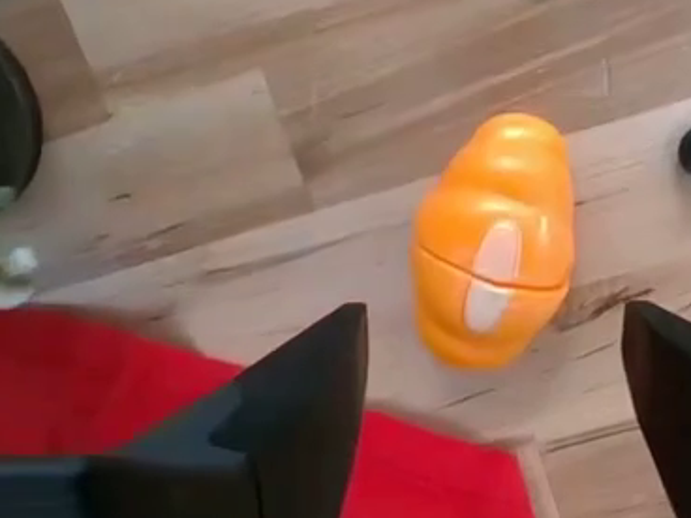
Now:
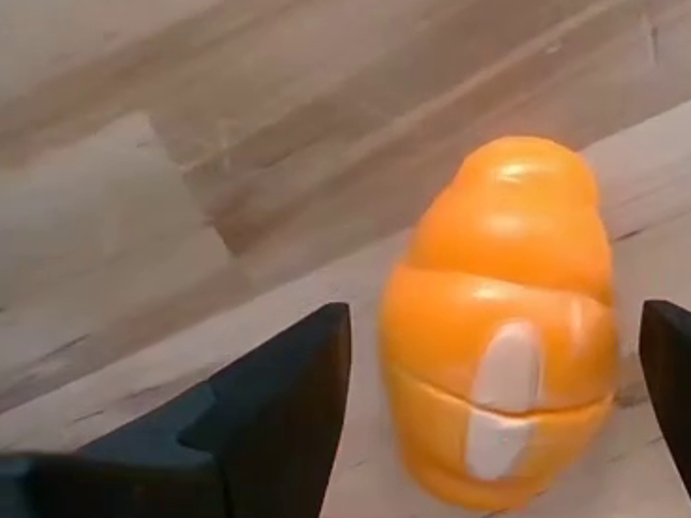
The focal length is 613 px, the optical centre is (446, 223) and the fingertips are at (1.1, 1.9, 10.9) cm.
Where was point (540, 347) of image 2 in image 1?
[520, 241]
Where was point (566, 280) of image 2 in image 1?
[540, 203]
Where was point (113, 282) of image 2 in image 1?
[214, 186]
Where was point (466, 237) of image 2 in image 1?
[478, 170]
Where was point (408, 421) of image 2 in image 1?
[427, 291]
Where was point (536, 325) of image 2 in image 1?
[518, 226]
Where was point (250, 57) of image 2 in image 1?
[343, 43]
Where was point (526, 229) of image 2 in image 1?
[518, 168]
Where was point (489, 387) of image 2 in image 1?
[485, 262]
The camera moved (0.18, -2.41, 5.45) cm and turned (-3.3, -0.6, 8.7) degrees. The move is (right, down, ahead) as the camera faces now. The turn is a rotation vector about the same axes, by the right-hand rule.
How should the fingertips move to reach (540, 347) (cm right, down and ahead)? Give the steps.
Match in image 1: (520, 241)
Lens distortion: small
With the camera's turn undone = (520, 241) rotated by (3.3, 0.6, -8.7) degrees = (526, 194)
Parallax in y = 194 - 347 = -153 px
Pixels from centre = 194 - 223 = -29 px
Depth = (focal length * move down - pixels from centre * move ahead) / parallax = (613 * (-2.41) - (-29) * 5.45) / (-153) = (-1477.33 - (-158.05)) / (-153) = -1319.28 / (-153) = 8.6 cm
Right of the camera = (x - centre x) * depth / focal length = (540 - 446) * 8.6 / 613 = 1.3 cm
Down from the camera = (y - centre y) * depth / focal length = (347 - 223) * 8.6 / 613 = 1.7 cm
Offset = (right, down, depth) - fingertips = (1.3, 1.7, 8.6) - (1.1, 1.9, 10.9) = (0.2, -0.2, -2.3) cm
Would closing now pinch that exact spot? yes
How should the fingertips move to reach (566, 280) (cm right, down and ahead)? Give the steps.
Match in image 1: (540, 203)
Lens distortion: small
With the camera's turn undone = (540, 203) rotated by (3.3, 0.6, -8.7) degrees = (540, 153)
Parallax in y = 153 - 280 = -127 px
Pixels from centre = 153 - 223 = -70 px
Depth = (focal length * move down - pixels from centre * move ahead) / parallax = (613 * (-2.41) - (-70) * 5.45) / (-127) = (-1477.33 - (-381.5)) / (-127) = -1095.83 / (-127) = 8.6 cm
Right of the camera = (x - centre x) * depth / focal length = (566 - 446) * 8.6 / 613 = 1.7 cm
Down from the camera = (y - centre y) * depth / focal length = (280 - 223) * 8.6 / 613 = 0.8 cm
Offset = (right, down, depth) - fingertips = (1.7, 0.8, 8.6) - (1.1, 1.9, 10.9) = (0.6, -1.1, -2.3) cm
Would closing now pinch that exact spot? maybe
